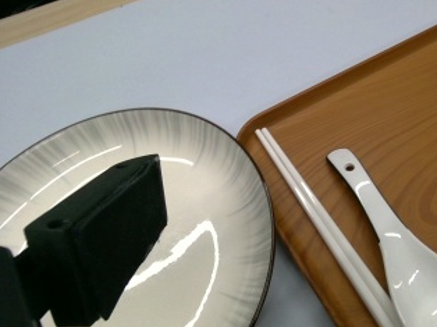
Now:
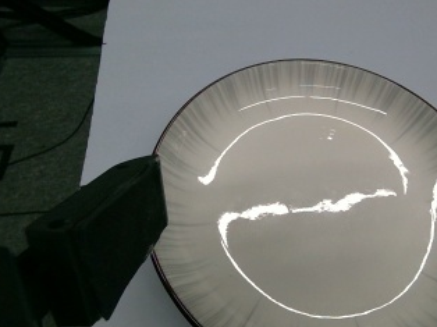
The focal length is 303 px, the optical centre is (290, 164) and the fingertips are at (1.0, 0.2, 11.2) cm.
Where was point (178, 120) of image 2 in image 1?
out of view
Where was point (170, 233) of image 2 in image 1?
out of view
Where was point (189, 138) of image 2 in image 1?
out of view
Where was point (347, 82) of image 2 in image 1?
[133, 124]
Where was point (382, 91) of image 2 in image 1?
[166, 121]
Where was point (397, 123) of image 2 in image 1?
[192, 145]
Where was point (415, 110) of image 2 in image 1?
[199, 130]
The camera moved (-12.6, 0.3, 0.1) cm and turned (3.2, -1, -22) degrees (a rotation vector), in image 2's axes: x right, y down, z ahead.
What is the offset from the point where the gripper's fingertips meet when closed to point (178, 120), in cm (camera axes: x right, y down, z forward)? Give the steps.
Same point in image 1: out of view, so can't triangulate
Depth by eye: about 16.2 cm
Right of the camera = (x - centre x) * depth / focal length = (178 - 290) * 16.2 / 303 = -6.0 cm
Down from the camera = (y - centre y) * depth / focal length = (120 - 164) * 16.2 / 303 = -2.4 cm
Offset = (right, down, depth) - fingertips = (-6.0, -2.4, 16.2) - (1.0, 0.2, 11.2) = (-7.0, -2.6, 5.0) cm
Would closing now pinch that exact spot? no
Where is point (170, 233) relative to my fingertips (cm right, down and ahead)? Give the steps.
Same point in image 1: out of view, so can't triangulate
Depth by eye: about 14.0 cm
Right of the camera = (x - centre x) * depth / focal length = (170 - 290) * 14.0 / 303 = -5.5 cm
Down from the camera = (y - centre y) * depth / focal length = (233 - 164) * 14.0 / 303 = 3.2 cm
Offset = (right, down, depth) - fingertips = (-5.5, 3.2, 14.0) - (1.0, 0.2, 11.2) = (-6.5, 3.0, 2.8) cm
Would closing now pinch that exact spot? no
